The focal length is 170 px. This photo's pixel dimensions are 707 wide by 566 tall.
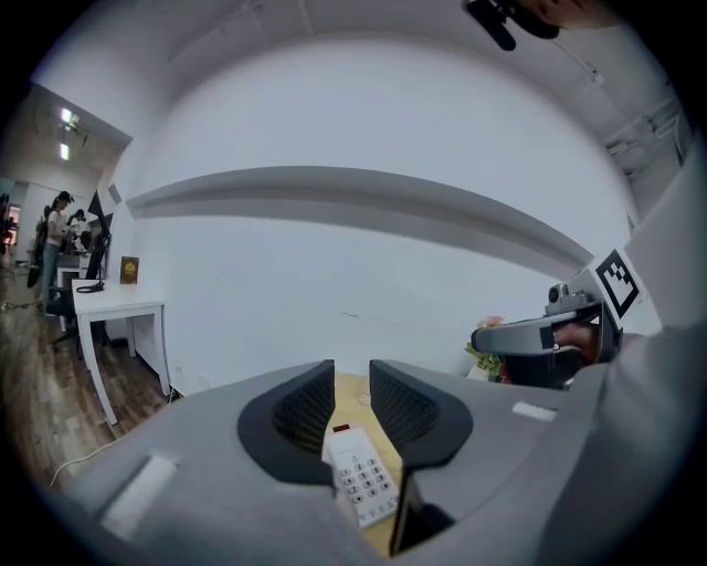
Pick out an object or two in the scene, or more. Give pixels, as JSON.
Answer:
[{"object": "keypad", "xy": [362, 477]}]

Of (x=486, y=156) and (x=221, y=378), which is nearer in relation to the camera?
(x=486, y=156)

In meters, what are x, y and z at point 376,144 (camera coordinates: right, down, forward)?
(0.079, -0.488, 0.494)

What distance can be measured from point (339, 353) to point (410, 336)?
30.1 cm

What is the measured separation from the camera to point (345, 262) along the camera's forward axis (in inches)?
26.47

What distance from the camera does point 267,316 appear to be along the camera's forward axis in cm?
69.9

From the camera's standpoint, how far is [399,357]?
642 mm

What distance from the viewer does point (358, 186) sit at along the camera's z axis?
0.61 m

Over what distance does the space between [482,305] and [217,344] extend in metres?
1.33

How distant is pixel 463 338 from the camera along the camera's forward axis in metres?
0.62

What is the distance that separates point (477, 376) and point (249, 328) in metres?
0.92

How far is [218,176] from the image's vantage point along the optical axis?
58.8 centimetres

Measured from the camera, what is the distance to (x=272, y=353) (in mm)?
695

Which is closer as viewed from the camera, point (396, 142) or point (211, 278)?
point (396, 142)

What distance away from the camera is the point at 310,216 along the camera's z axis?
0.69 meters

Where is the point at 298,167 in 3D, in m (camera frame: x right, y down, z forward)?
(-0.203, -0.419, 0.529)

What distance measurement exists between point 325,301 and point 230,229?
2.079 feet
